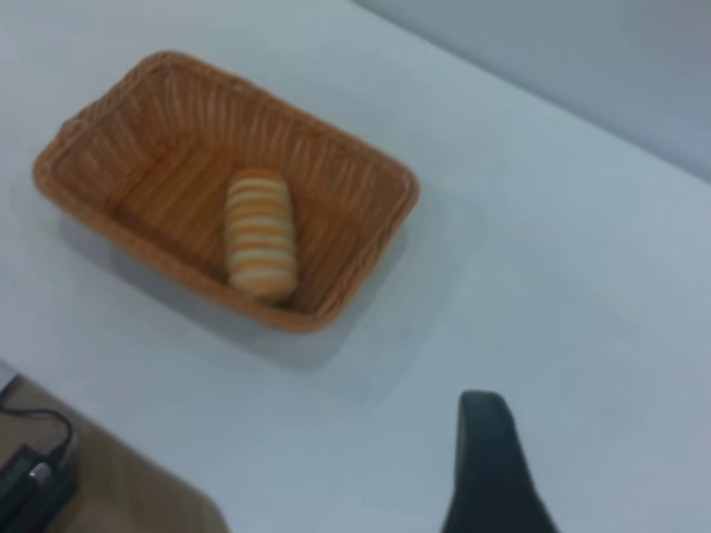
**Question:** Please tell me the depth of the basket near (278,317) as seen from the camera. (Unit: cm) Roughly is fine.
**Answer:** 54

**Question:** For this image, determine the depth of the bread near (261,233). (Unit: cm) Roughly is fine.
**Answer:** 61

**Question:** Is the surface at (694,109) located more distant from the camera compared to the surface at (447,408)? (Y/N)
**Answer:** Y

**Question:** the depth at the surface at (227,376) in cm? Roughly is fine.
**Answer:** 60

**Question:** Say the depth of the surface at (659,27). (Unit: cm) Roughly is fine.
**Answer:** 66

**Question:** depth from camera for the surface at (187,252)
(Unit: cm) Roughly is fine.
**Answer:** 64

**Question:** From where this photo was taken, how far away is the surface at (459,382) in cm? Roughly is fine.
**Answer:** 62

